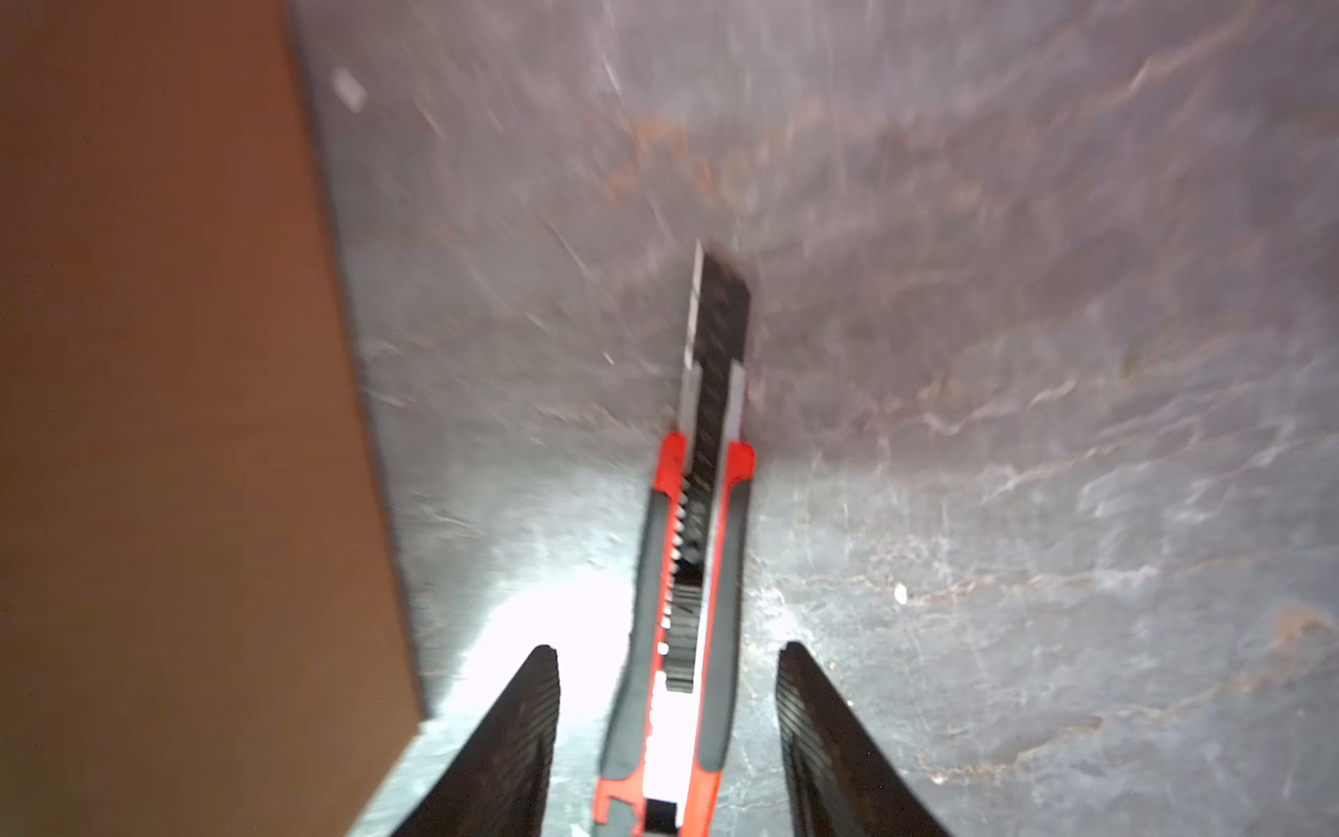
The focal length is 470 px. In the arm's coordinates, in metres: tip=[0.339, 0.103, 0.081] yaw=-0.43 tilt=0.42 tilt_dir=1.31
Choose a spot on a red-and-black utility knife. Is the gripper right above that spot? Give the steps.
Red-and-black utility knife: pixel (662, 762)
Where the gripper would land: (668, 569)
Error right in the picture ≈ -0.002 m
Error up in the picture ≈ -0.059 m
Picture right, in the arm's axes = (cos(yaw), sin(yaw)) = (cos(-0.43), sin(-0.43)) = (0.909, -0.417)
Picture up, in the arm's axes = (-sin(yaw), cos(yaw)) = (0.417, 0.909)
Move = error right × picture right + error up × picture up = -0.002 × (0.909, -0.417) + (-0.059) × (0.417, 0.909) = (-0.026, -0.053) m
Target = tip + move = (0.339, 0.103) + (-0.026, -0.053) = (0.313, 0.050) m
Distance to move = √((-0.026)² + (-0.053)²) = 0.059 m
Lined up (within 0.02 m)? 0.059 ≥ 0.02, so no
